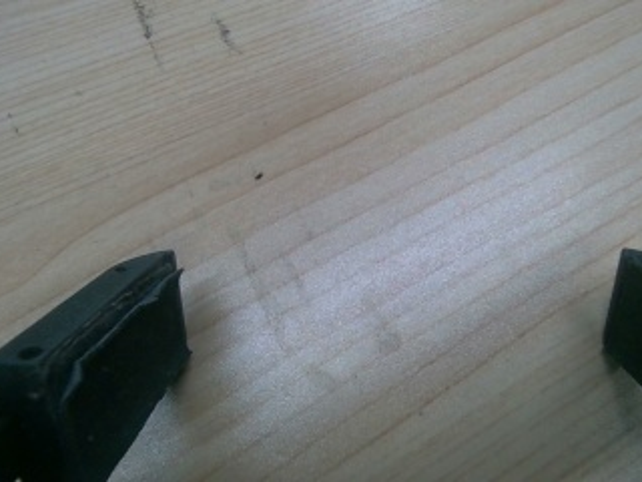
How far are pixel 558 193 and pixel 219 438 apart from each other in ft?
0.326

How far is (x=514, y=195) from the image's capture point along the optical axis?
0.108 metres

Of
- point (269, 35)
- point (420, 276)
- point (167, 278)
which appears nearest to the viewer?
point (167, 278)

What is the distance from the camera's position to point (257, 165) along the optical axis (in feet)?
0.379

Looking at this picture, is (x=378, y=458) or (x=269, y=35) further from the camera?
(x=269, y=35)

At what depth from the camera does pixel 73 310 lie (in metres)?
0.067

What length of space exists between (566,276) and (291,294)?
0.215 ft

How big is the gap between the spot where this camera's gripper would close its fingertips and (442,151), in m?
0.034

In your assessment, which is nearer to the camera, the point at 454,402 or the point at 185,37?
the point at 454,402

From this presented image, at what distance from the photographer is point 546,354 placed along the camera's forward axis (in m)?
0.094

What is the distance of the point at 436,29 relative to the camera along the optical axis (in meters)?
0.129

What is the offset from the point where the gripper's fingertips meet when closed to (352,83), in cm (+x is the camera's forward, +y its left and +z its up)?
(1.2, 0.8, 5.1)

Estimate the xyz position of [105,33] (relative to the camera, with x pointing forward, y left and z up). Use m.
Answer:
(0.135, 0.066, 0.063)

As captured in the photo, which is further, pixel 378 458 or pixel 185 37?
pixel 185 37

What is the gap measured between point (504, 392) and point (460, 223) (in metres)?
0.040

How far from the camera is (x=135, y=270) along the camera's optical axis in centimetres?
7.8

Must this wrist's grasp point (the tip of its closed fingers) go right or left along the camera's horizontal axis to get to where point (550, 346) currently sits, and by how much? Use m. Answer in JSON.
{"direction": "right", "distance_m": 0.035}

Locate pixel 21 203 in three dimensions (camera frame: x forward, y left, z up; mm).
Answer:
(116, 77, 10)

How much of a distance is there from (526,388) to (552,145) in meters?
0.064

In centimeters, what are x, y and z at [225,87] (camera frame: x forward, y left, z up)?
(12.5, 2.7, 4.4)

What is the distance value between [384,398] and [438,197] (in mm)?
50

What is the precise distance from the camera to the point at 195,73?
5.03 inches

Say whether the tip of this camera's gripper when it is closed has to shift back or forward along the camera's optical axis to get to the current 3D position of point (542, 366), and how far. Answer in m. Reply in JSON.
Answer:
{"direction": "back", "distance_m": 0.018}

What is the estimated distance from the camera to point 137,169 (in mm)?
117

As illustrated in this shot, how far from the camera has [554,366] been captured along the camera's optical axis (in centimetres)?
9.3

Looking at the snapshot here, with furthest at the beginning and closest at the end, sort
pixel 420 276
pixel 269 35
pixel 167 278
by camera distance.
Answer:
1. pixel 269 35
2. pixel 420 276
3. pixel 167 278
